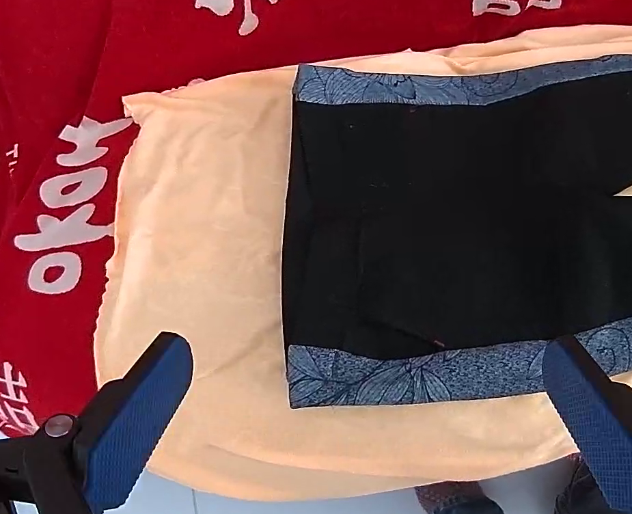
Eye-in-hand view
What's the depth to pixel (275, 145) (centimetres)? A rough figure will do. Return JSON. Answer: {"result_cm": 44}
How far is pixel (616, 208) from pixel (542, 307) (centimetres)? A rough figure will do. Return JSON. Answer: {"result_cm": 12}
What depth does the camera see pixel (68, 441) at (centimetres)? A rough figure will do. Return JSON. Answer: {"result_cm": 7}
